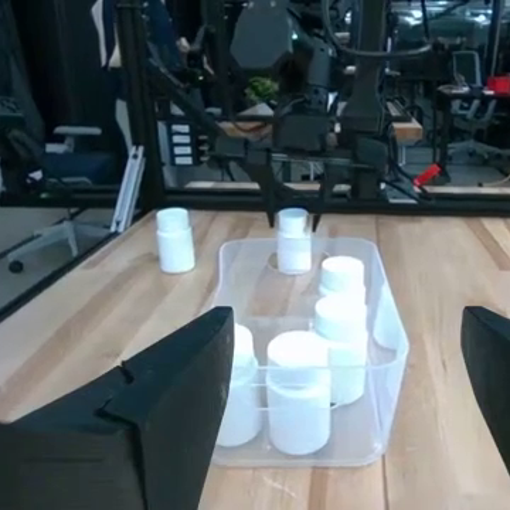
What's the depth to the bottle at (173, 225)? Use a full sentence. The picture puts the bottle at (173, 225) at a depth of 52.2 centimeters.
How big is the bottle at (173, 225) along its longest side? Use a full sentence. The real-world length of the bottle at (173, 225) comes to approximately 7.6 centimeters.
What would you say the width of the bottle at (173, 225) is? Use a full sentence. The estimated width of the bottle at (173, 225) is 4.0 centimeters.
